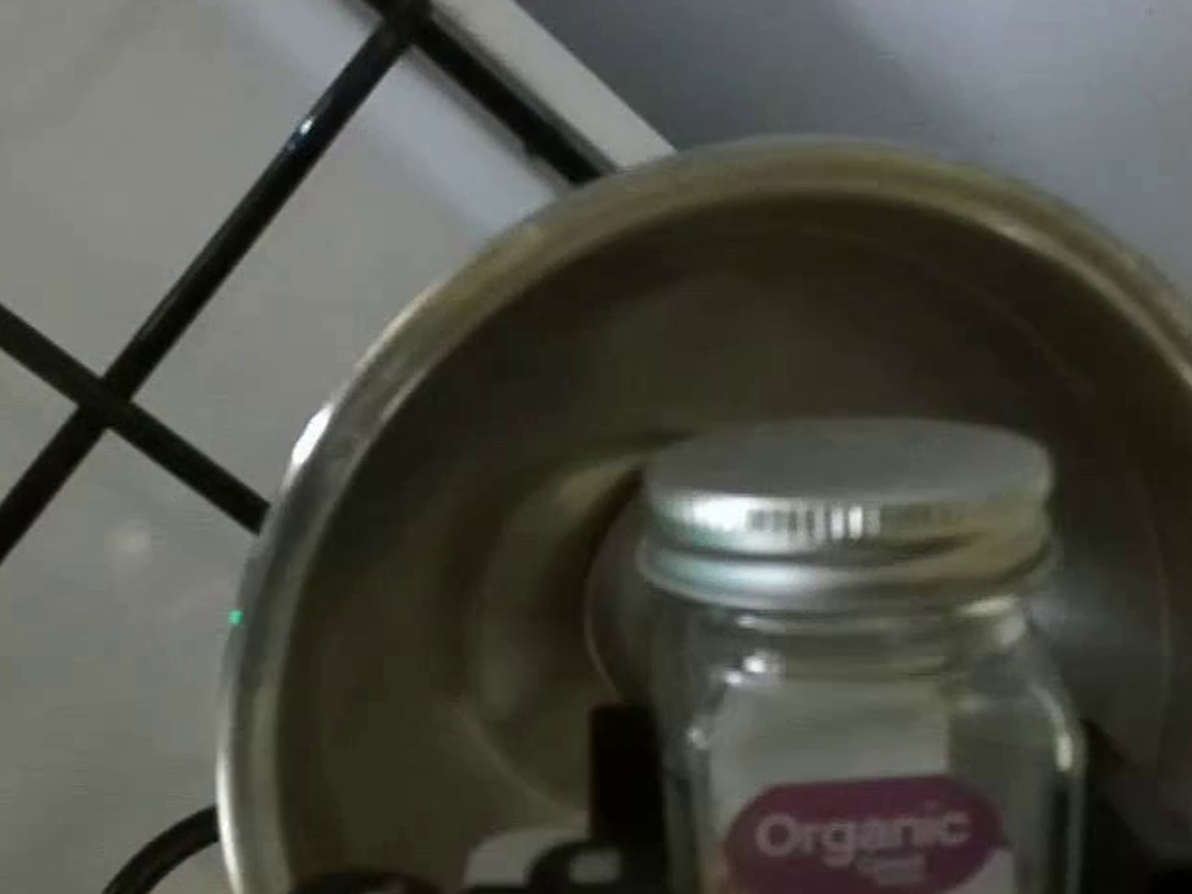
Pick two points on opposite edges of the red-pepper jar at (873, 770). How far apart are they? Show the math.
True size ≈ 4.4 cm
Opposite edges: (664, 795), (1081, 746)
Size in the image = √((1081 - 664)² + (795 - 746)²) = 420 px
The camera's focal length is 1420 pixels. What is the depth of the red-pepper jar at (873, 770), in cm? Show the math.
Depth = focal length · true size / size in the image = 1420 · 4.4 / 420 = 14.9 cm
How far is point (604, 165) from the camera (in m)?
0.339
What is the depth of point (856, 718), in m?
0.138
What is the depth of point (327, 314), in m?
0.327
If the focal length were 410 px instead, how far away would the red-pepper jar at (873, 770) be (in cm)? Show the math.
Depth = focal length · true size / size in the image = 410 · 4.4 / 420 = 4.3 cm
